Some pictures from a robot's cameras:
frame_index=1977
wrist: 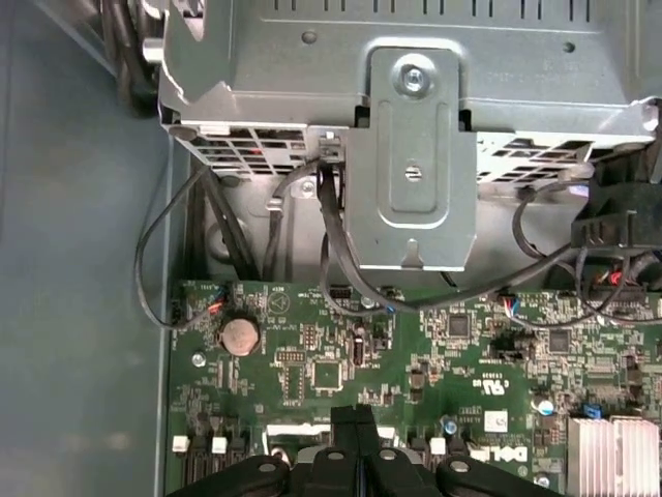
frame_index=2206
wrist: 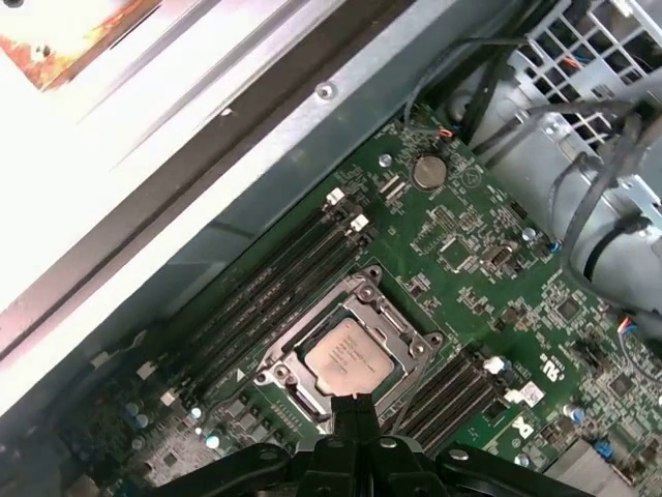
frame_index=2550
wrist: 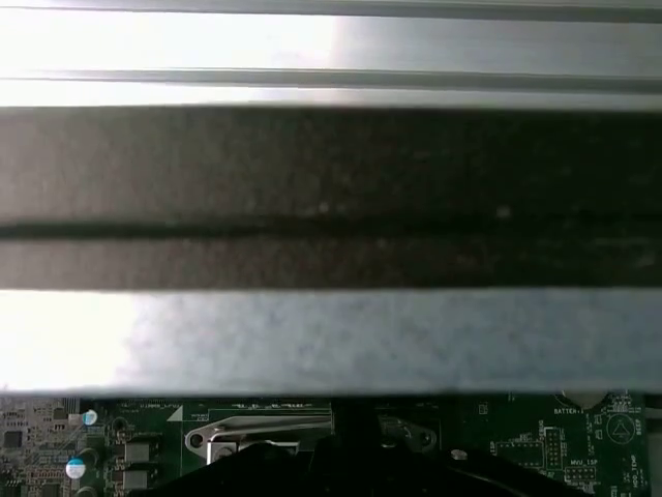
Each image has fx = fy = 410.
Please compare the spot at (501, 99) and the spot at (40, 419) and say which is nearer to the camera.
The spot at (40, 419), by the look of it.
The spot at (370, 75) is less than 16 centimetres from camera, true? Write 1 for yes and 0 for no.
0
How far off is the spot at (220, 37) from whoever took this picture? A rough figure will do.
The spot at (220, 37) sits about 21 centimetres away.
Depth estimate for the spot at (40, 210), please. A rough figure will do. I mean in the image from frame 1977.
I'd estimate 13 centimetres.
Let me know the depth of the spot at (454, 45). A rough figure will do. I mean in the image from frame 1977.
The depth is 16 centimetres.
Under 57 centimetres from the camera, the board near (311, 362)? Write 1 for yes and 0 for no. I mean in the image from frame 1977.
1
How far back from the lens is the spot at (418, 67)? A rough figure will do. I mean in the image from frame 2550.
I'd say 21 centimetres.
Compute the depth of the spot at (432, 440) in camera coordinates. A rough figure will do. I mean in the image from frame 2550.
17 centimetres, roughly.
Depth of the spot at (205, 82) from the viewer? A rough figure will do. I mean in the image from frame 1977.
Its depth is about 12 centimetres.
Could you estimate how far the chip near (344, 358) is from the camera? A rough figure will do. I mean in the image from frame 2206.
24 centimetres.
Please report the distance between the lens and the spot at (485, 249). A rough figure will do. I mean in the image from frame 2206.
Its depth is about 25 centimetres.
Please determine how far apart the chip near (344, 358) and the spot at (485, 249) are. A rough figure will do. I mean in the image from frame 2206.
11 centimetres
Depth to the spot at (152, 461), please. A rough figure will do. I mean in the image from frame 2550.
That's 16 centimetres.
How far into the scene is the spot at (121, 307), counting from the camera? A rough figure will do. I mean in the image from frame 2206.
It's about 10 centimetres away.
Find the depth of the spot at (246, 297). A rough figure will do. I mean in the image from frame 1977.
23 centimetres from the camera.
